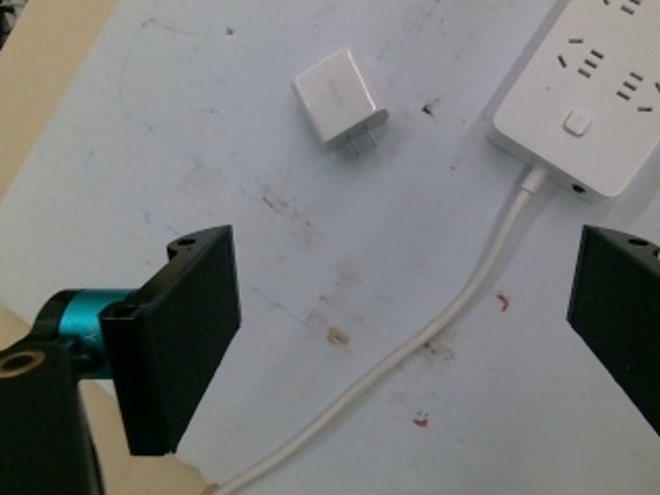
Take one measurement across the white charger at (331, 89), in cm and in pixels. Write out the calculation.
Physical size ≈ 5.0 cm
Edge pixels: (317, 65), (358, 132)
Size in pixels = √((358 − 317)² + (132 − 65)²) = 79 px
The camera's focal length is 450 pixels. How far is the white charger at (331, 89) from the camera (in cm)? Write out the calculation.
Distance from the camera = focal length × physical size / size in pixels = 450 × 5.0 / 79 = 28.5 cm
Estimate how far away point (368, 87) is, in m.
0.277
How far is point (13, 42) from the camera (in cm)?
34.8
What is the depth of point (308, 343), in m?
0.310
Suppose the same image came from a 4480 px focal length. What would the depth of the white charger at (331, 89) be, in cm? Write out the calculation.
Distance from the camera = focal length × physical size / size in pixels = 4480 × 5.0 / 79 = 283.5 cm
